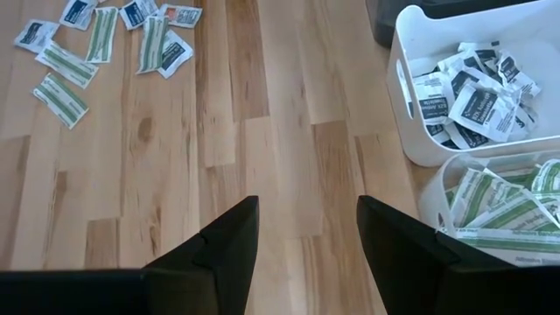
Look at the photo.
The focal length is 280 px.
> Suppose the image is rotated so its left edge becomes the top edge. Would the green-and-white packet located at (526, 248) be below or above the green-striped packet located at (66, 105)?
below
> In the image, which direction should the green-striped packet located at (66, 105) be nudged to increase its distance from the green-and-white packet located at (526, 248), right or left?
left
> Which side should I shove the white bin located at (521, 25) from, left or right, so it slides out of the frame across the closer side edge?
left
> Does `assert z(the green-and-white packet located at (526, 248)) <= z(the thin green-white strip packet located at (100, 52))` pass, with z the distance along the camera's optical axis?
yes
